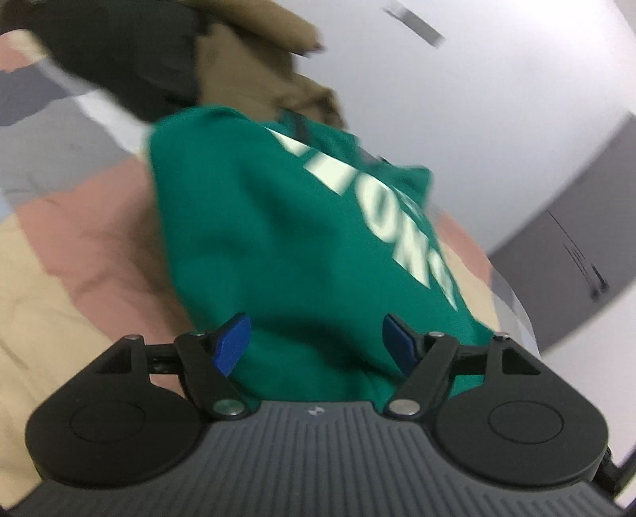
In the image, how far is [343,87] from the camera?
1.514 m

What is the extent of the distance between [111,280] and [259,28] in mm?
444

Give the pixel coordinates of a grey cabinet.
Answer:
(588, 223)

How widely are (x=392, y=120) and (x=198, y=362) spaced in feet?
5.785

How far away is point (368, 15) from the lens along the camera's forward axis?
4.017 ft

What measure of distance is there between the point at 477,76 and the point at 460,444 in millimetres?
1839

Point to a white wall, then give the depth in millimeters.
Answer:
(477,100), 1361 millimeters

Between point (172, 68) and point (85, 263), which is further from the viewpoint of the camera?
point (172, 68)

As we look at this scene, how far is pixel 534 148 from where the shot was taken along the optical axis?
1401 mm

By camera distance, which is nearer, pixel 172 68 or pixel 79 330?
pixel 79 330

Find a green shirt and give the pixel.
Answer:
(278,239)

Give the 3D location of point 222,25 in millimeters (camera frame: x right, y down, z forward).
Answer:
(-155, -378, 370)

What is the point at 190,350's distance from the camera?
88mm

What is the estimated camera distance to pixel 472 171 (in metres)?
1.623

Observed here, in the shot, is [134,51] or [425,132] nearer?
[134,51]

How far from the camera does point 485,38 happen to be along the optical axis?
1121 mm

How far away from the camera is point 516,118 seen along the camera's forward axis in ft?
4.402

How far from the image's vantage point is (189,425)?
2.01 inches

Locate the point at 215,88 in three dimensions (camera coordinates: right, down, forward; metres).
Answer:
(-0.145, -0.239, 0.369)

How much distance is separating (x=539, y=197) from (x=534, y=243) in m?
0.324
